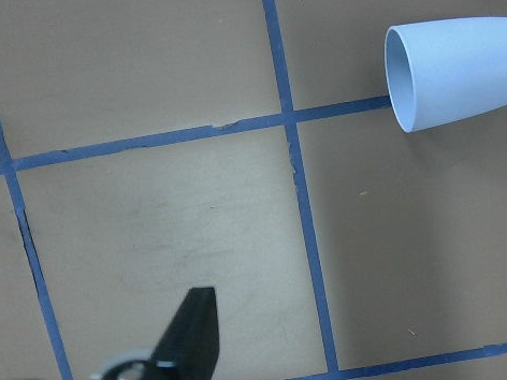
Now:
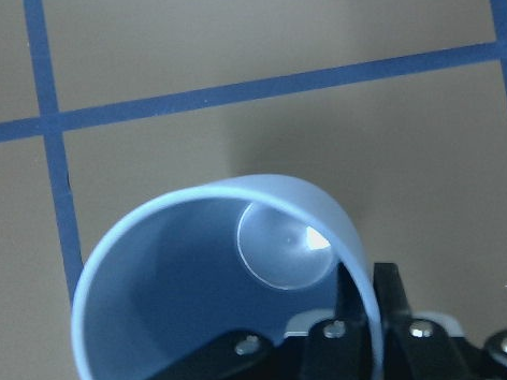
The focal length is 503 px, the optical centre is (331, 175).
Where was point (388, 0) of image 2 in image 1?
out of view
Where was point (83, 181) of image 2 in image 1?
out of view
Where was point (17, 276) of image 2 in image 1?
out of view
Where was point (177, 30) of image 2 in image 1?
out of view
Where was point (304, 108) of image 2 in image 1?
out of view
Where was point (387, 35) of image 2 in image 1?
out of view
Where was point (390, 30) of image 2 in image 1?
out of view
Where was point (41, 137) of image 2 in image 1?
out of view
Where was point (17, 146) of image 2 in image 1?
out of view
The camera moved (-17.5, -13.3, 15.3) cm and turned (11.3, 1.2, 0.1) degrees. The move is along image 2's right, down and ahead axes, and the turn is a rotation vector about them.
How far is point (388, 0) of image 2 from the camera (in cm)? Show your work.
Match in image 1: out of view, so can't triangulate
Depth by eye ≈ 26.0 cm
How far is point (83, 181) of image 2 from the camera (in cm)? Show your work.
Match in image 1: out of view, so can't triangulate
Depth by eye ≈ 25.4 cm
